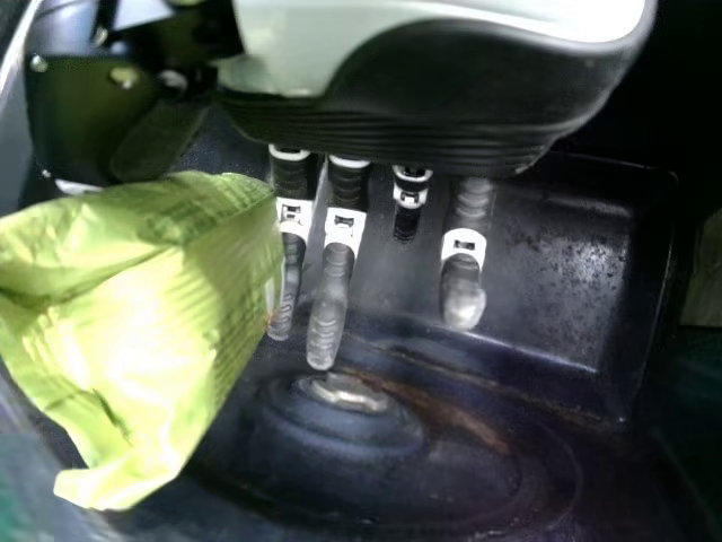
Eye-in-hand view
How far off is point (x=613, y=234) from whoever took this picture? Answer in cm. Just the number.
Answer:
29.8
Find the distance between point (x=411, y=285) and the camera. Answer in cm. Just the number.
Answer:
35.7
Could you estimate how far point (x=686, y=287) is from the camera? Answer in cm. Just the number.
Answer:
20.4
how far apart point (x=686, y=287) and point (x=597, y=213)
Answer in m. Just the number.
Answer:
0.114
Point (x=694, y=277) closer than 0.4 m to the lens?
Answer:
yes
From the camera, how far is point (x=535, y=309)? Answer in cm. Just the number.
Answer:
31.6
